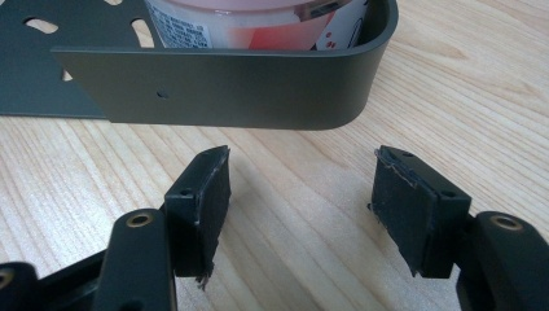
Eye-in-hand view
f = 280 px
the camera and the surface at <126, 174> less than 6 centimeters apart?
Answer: Nope
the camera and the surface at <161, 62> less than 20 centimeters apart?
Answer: Yep
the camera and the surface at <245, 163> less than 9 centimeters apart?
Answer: Nope
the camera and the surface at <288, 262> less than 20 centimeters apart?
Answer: Yep
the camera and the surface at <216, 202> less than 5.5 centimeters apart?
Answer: Nope
